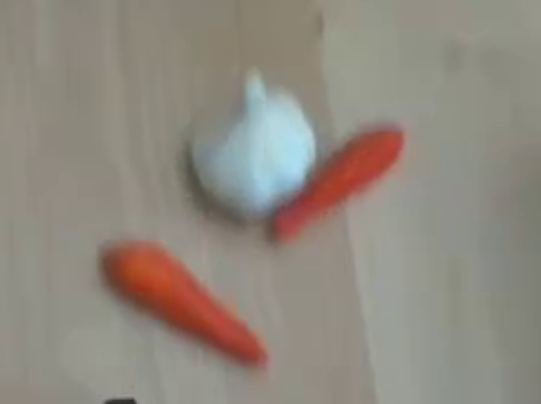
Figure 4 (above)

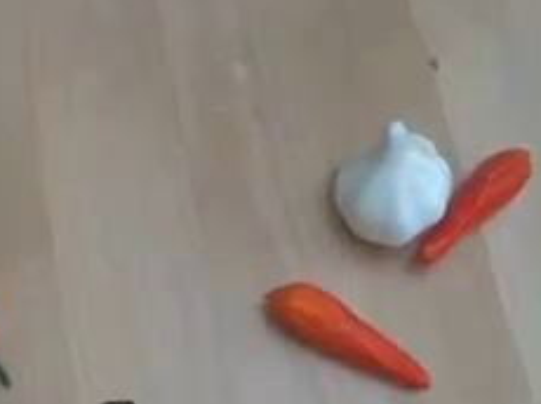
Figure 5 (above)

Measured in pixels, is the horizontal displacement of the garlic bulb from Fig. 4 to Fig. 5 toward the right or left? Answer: right
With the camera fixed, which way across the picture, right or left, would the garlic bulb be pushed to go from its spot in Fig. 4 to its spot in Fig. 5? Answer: right
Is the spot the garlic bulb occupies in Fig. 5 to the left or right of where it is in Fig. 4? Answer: right
